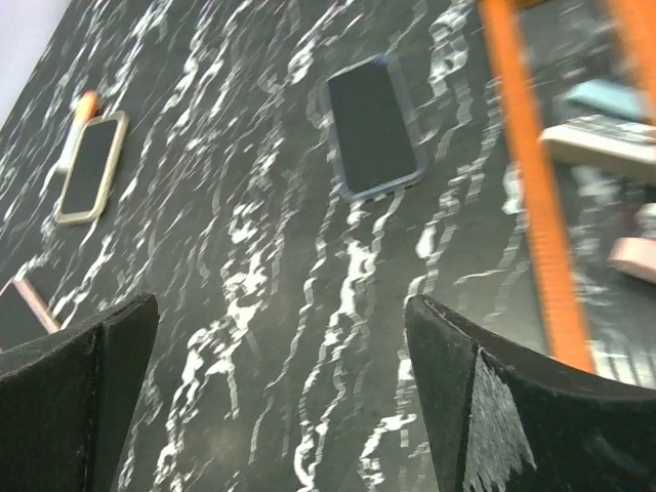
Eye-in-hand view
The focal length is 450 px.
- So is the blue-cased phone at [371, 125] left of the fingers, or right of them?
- right
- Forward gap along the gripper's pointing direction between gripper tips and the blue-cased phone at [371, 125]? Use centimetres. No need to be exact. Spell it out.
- twenty-seven centimetres
